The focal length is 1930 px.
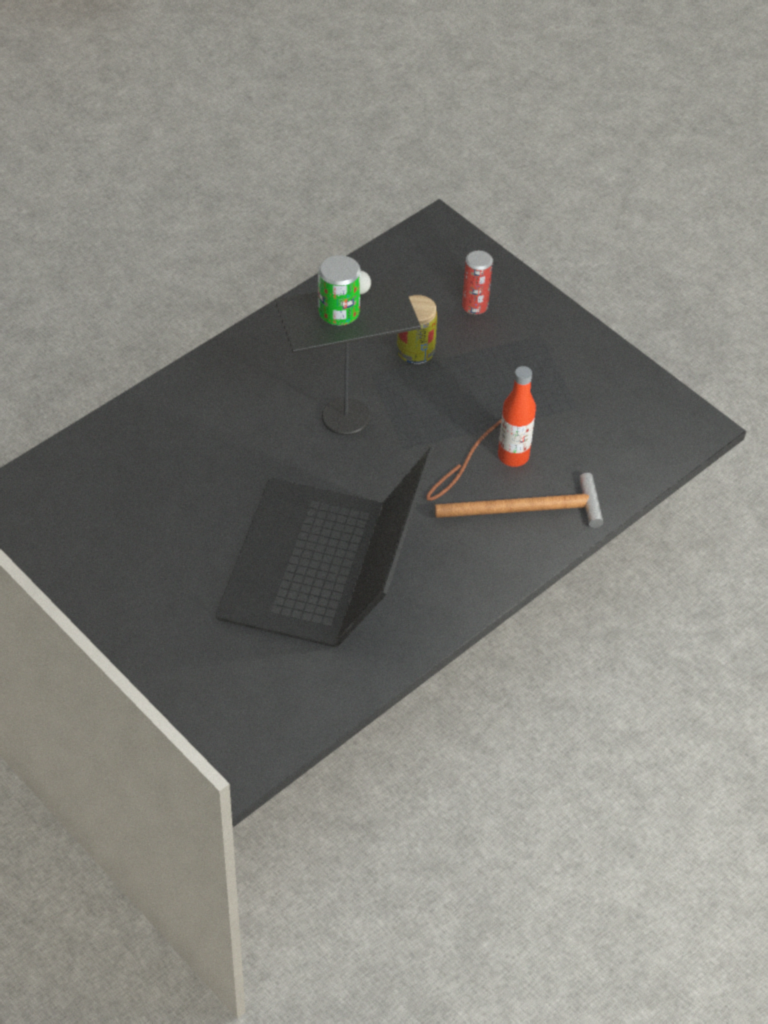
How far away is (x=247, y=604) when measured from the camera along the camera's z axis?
342.6 cm

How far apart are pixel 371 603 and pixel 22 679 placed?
75.6cm

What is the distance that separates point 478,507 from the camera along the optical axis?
3.562m

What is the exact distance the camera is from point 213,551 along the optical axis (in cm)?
351.2

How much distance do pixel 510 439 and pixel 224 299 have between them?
1534 mm

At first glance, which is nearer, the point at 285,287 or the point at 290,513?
the point at 290,513

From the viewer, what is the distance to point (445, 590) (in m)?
3.472

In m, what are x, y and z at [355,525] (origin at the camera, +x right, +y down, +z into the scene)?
(-0.052, 0.025, 3.543)

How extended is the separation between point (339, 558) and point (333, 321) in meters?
0.428

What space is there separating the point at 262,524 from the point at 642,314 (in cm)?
173.7

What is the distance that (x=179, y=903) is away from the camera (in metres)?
3.600

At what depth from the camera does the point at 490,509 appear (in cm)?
356.5

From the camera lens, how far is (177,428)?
3693 millimetres

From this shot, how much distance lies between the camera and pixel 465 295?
3.872 meters

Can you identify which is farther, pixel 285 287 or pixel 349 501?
pixel 285 287

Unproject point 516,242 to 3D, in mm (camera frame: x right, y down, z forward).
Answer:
(350, -712, 5089)

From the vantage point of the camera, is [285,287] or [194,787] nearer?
[194,787]
